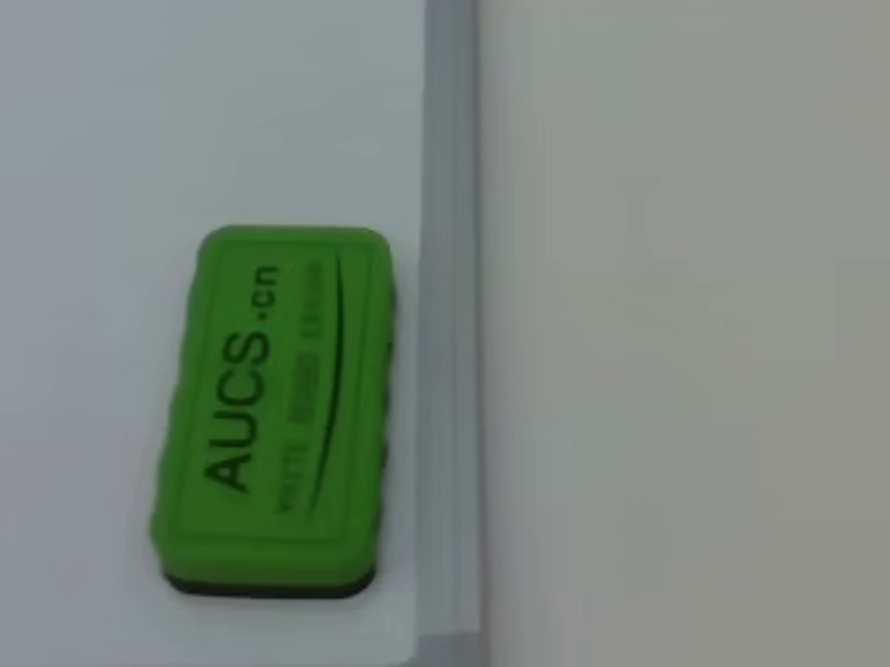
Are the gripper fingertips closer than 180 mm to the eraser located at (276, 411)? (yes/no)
No
